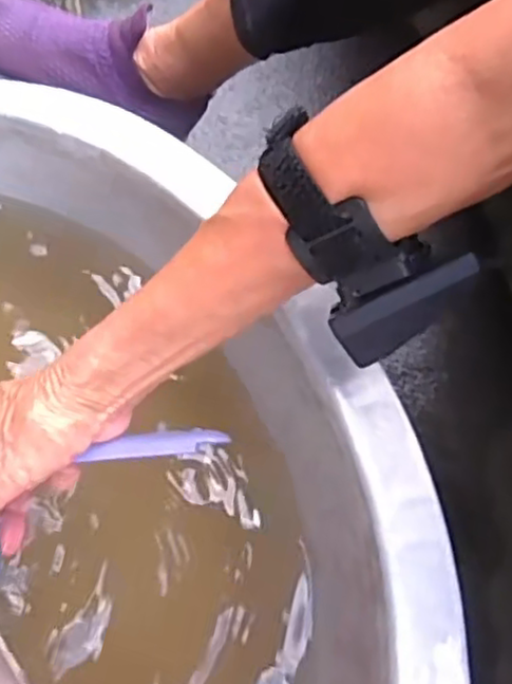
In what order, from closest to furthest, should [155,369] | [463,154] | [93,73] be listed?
[463,154]
[155,369]
[93,73]

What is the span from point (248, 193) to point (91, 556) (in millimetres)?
252

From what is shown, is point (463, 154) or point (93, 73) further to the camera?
point (93, 73)

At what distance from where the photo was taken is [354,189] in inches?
11.32

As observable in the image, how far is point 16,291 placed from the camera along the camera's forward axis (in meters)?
0.50

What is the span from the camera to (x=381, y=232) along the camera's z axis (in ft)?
0.98

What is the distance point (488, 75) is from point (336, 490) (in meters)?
0.23

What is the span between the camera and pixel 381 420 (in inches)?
15.36

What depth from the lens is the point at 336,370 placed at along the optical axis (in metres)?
0.39

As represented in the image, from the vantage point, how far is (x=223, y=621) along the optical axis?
0.44m

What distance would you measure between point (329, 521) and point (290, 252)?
0.559 feet

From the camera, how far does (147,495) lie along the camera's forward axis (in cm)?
46.5

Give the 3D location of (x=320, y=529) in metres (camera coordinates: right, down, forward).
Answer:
(0.031, 0.099, 0.422)

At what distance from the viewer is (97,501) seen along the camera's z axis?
45.3 cm

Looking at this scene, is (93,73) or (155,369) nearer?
(155,369)

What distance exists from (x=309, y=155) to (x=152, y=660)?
1.006ft

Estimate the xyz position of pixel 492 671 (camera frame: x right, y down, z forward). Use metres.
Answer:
(0.186, 0.264, 0.677)

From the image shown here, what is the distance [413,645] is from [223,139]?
1.849 feet

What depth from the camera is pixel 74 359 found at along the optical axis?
35.0cm

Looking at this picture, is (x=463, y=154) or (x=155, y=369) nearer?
(x=463, y=154)

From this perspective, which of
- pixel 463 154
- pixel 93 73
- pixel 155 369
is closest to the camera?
pixel 463 154

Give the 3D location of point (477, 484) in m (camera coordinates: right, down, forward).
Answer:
(0.194, 0.123, 0.725)

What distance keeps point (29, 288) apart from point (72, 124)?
0.15 metres
